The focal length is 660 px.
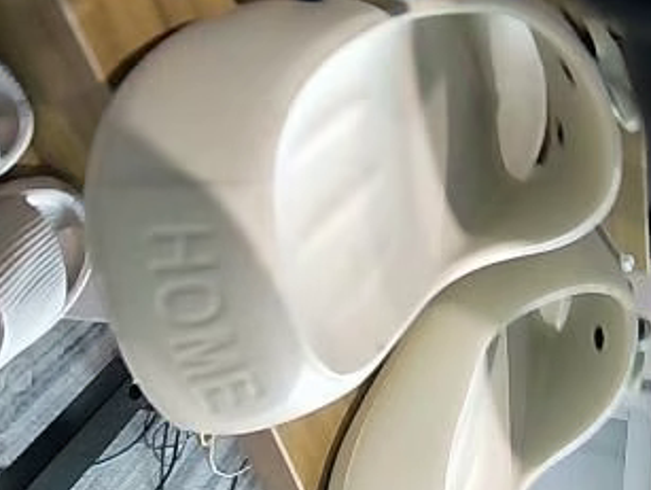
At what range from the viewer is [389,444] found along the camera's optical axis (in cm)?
21.2

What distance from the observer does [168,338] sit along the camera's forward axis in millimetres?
128

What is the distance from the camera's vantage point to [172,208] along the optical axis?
0.411 feet

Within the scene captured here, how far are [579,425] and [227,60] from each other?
21.1 centimetres

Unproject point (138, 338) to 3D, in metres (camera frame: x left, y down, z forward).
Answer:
(0.036, 0.018, 0.130)

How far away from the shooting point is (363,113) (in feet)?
0.535

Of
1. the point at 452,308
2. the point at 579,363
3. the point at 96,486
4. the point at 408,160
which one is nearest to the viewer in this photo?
the point at 408,160

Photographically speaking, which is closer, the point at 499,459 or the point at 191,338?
the point at 191,338

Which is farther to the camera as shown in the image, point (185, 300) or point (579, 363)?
point (579, 363)

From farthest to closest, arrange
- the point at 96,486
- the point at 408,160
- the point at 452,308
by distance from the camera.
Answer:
the point at 96,486 → the point at 452,308 → the point at 408,160

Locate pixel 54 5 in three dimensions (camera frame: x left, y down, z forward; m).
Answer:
(0.051, -0.046, 0.129)

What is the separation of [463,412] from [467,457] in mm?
22

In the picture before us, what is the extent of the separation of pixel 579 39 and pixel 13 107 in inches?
15.48

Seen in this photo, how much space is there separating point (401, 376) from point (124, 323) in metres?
0.113

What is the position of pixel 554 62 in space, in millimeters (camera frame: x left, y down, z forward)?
(-77, -62, 217)

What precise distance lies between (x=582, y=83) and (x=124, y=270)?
0.159 m

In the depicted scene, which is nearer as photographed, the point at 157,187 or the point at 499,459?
the point at 157,187

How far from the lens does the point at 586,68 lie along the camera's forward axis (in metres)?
0.205

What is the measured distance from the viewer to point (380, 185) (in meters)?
0.172

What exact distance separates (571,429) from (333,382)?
17.2cm

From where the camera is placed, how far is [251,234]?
12.3cm

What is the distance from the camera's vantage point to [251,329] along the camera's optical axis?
0.411 feet

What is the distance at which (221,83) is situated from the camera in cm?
13.2
